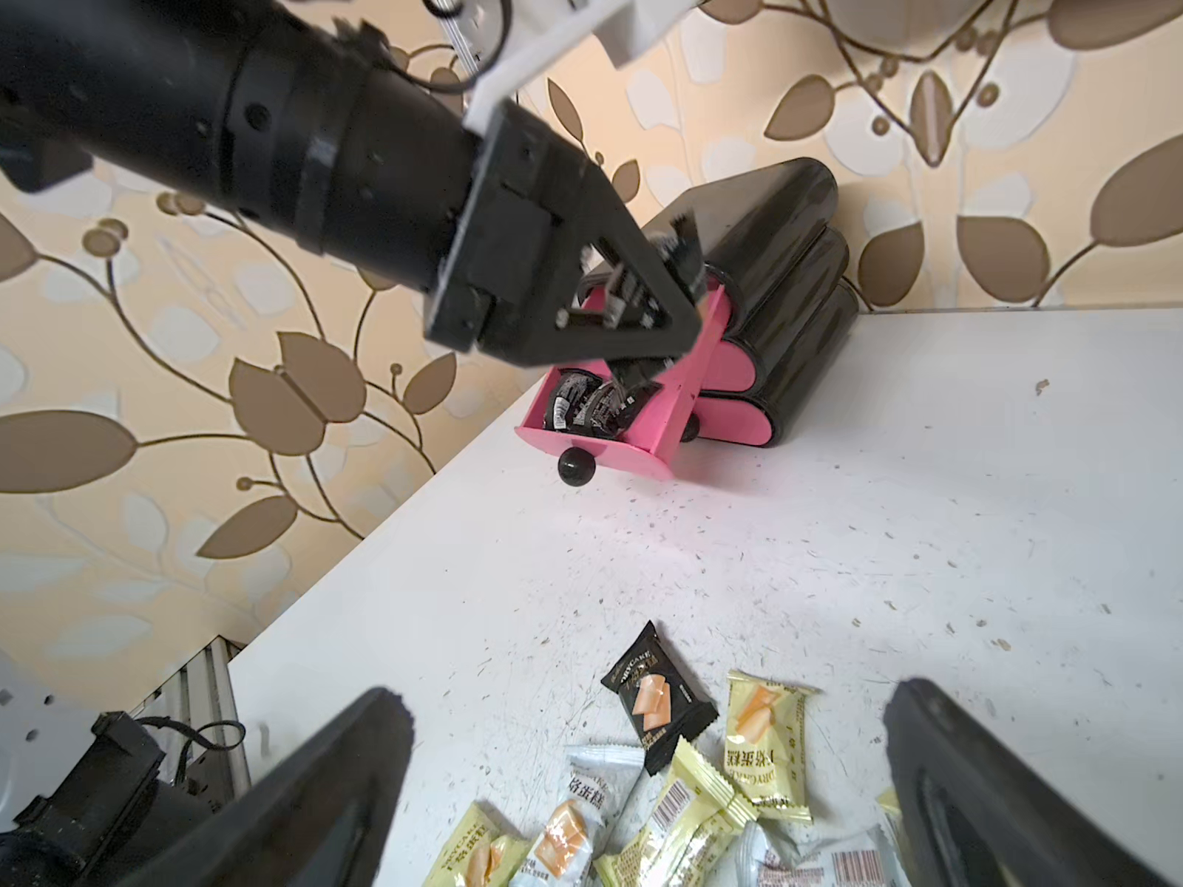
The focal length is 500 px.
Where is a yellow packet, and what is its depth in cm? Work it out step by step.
Location: (767, 707)
Edge pixels: (725, 745), (804, 748)
Size in the image = √((804 - 725)² + (748 - 745)²) = 79 px
Actual size ≈ 4.3 cm
Distance from the camera = focal length · actual size / size in the image = 500 · 4.3 / 79 = 27.2 cm
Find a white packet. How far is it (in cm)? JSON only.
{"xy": [604, 768], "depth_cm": 31.0}
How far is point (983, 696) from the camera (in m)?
0.265
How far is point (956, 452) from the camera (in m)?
0.386
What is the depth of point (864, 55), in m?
0.449
